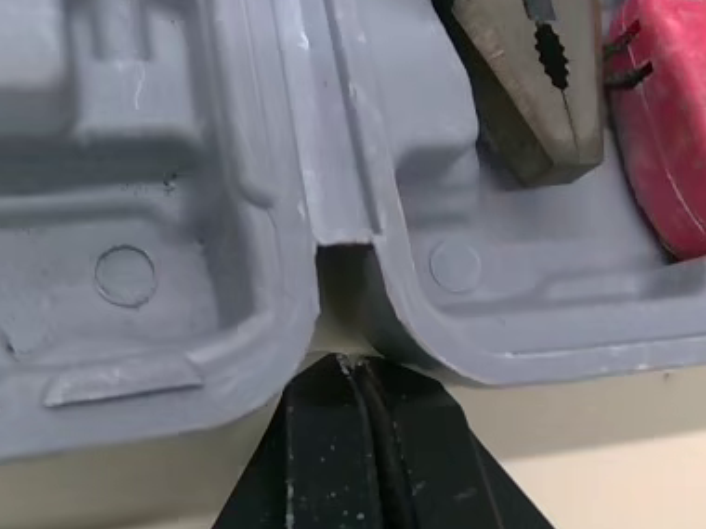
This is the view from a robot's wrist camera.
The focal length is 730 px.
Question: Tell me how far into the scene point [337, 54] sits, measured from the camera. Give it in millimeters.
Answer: Approximately 95mm

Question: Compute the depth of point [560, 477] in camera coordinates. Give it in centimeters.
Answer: Approximately 10.7cm

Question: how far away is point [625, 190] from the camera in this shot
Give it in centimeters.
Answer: Approximately 12.2cm

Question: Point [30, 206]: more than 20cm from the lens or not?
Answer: No

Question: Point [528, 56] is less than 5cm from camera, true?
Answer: No

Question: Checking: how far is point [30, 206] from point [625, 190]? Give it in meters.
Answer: Approximately 0.091m

